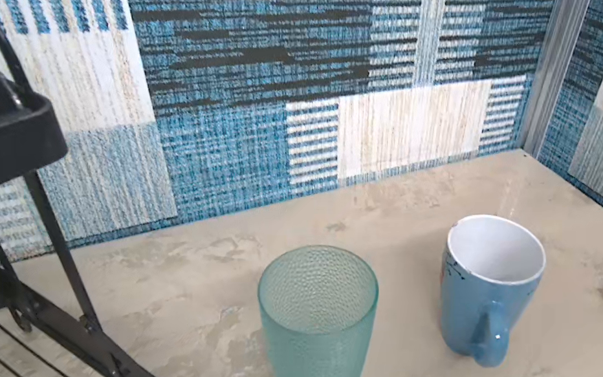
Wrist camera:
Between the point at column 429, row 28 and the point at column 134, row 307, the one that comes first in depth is the point at column 134, row 307.
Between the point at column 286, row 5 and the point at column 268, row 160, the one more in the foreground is the point at column 286, row 5.
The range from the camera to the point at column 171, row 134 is 52.1 cm.
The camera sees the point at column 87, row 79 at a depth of 47.7 cm.
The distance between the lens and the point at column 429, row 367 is 34.9 cm.
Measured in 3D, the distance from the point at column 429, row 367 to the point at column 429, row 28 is 39.5 cm.
